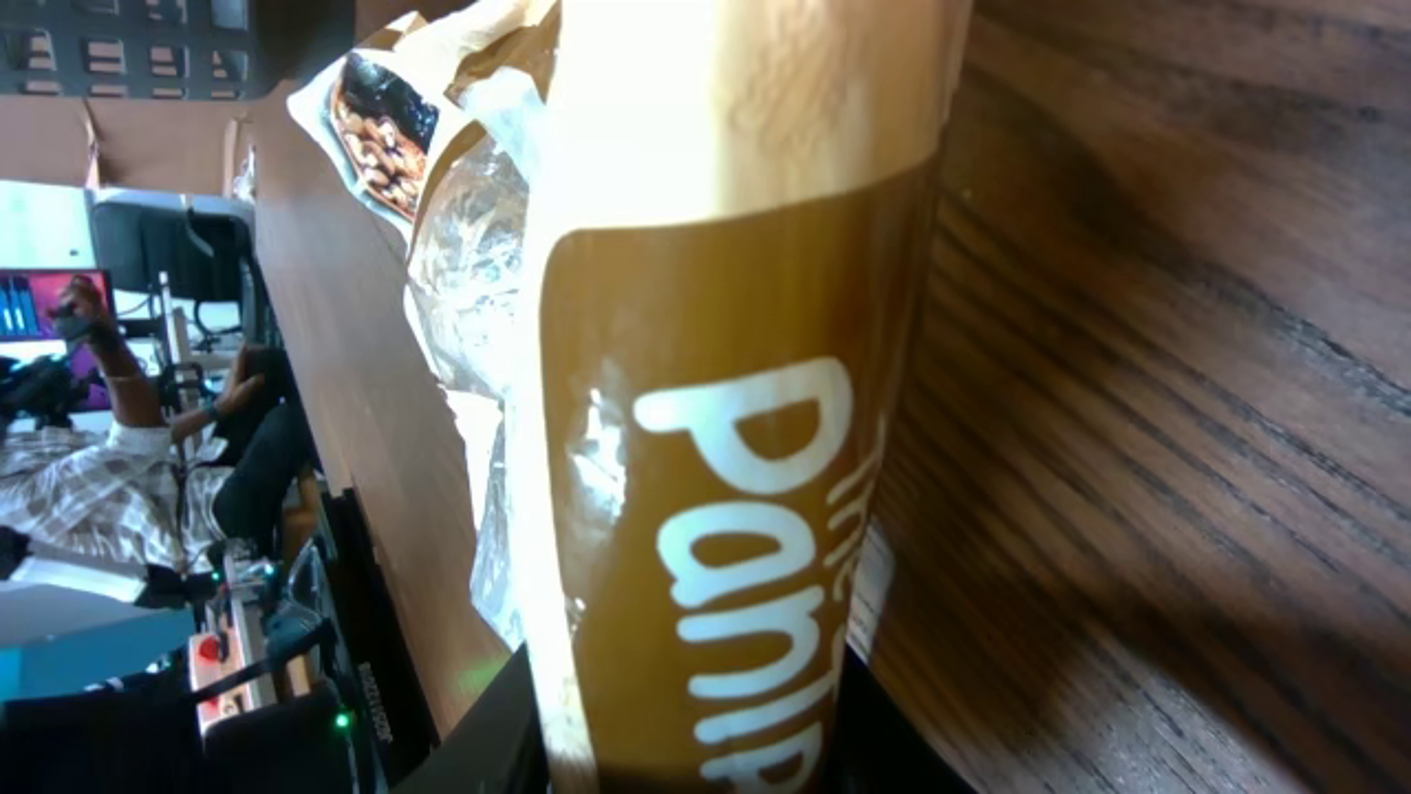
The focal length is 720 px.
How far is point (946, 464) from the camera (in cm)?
11.1
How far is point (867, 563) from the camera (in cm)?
12.5
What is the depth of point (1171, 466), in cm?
8.6
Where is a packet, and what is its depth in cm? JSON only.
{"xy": [733, 197], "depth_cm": 5.2}
